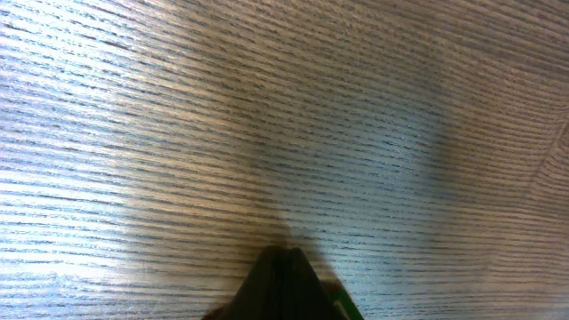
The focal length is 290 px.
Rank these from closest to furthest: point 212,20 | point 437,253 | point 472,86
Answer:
point 212,20
point 472,86
point 437,253

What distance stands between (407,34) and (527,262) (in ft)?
0.423

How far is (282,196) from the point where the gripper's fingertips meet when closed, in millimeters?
23

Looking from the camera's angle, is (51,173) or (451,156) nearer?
(51,173)

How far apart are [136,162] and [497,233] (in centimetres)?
14.3

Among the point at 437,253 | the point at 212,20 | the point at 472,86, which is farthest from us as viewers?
the point at 437,253

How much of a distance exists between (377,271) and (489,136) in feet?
0.214

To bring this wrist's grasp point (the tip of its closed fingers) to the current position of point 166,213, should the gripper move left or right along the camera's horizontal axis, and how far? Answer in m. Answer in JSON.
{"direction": "left", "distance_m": 0.033}

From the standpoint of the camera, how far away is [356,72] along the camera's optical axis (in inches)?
3.26

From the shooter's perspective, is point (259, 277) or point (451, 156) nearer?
point (259, 277)

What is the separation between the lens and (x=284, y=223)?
94 millimetres

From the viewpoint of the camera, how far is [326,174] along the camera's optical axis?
0.092 m

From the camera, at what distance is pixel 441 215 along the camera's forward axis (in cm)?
11.1

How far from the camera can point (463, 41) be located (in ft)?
0.289

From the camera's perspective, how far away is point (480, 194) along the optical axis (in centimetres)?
11.3

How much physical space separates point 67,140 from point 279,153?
54mm

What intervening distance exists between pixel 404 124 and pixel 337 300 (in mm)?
67

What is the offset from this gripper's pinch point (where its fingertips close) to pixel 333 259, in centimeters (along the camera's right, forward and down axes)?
(1.8, 0.9, 0.2)

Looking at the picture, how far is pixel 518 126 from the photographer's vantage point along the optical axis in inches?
4.17

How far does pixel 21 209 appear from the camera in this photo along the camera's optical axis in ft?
0.238

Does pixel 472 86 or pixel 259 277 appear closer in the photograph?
pixel 259 277

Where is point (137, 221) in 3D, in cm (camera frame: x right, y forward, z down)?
(-4.2, 8.1, 1.7)

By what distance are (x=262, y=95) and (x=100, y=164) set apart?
0.046 metres

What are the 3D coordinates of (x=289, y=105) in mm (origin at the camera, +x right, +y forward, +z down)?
(1, 81, -16)

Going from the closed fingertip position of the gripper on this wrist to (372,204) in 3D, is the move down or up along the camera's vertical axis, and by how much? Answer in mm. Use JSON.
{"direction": "up", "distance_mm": 19}

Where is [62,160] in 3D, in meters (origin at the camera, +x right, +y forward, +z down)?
(-0.056, 0.071, 0.000)

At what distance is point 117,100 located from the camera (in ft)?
0.229
